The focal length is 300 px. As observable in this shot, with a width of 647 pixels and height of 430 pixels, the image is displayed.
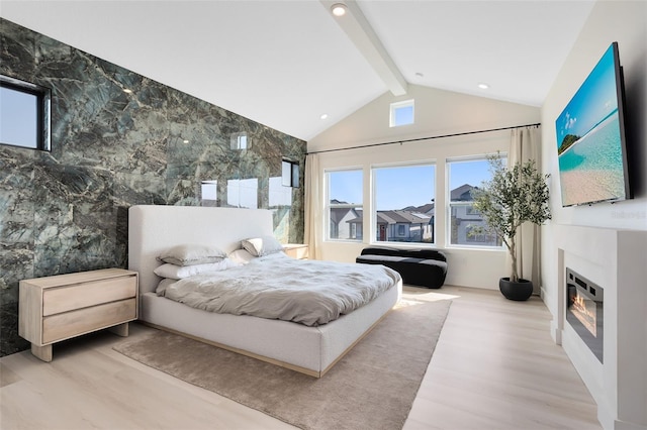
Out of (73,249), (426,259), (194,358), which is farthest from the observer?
(426,259)

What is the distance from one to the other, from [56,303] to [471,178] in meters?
5.53

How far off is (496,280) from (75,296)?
211 inches

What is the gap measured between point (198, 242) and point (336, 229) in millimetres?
3192

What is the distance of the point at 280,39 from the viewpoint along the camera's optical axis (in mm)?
3580

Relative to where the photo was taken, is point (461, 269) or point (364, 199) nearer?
point (461, 269)

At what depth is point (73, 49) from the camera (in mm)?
2879

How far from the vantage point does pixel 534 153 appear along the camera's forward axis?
174 inches

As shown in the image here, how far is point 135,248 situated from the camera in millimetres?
3252

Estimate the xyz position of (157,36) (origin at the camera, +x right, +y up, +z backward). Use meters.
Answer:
(-1.70, 1.82, -3.05)

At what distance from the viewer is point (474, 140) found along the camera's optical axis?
4930 millimetres

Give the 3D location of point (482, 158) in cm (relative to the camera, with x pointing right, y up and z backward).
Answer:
(264, 93, -495)

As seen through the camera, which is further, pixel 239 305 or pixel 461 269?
pixel 461 269

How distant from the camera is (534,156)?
14.5ft

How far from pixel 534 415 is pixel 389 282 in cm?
179

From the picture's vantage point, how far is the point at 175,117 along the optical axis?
3863 mm

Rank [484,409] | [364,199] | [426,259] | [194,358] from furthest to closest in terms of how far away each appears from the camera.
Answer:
[364,199]
[426,259]
[194,358]
[484,409]

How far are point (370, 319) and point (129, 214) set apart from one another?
9.32 ft

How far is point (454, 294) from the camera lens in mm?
4504

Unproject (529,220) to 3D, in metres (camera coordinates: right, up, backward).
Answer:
(2.86, -0.08, -4.16)

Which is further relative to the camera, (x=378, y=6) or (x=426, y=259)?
(x=426, y=259)

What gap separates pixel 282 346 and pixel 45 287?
1.90 metres

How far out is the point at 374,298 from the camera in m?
3.03
